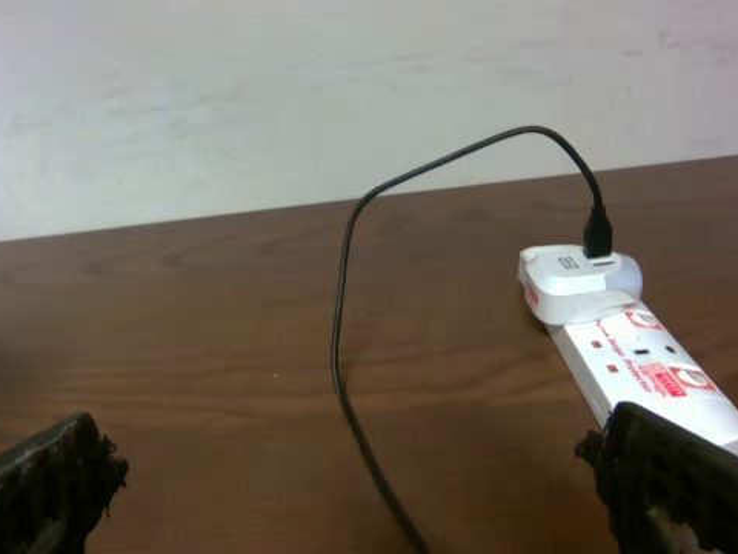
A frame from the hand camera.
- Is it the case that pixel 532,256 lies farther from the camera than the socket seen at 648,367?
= yes
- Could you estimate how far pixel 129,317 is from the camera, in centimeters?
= 45.5
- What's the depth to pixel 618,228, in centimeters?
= 47.3
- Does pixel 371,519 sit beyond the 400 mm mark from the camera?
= no
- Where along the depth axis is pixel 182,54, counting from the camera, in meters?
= 0.527
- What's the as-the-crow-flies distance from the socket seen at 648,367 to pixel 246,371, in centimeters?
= 26.5
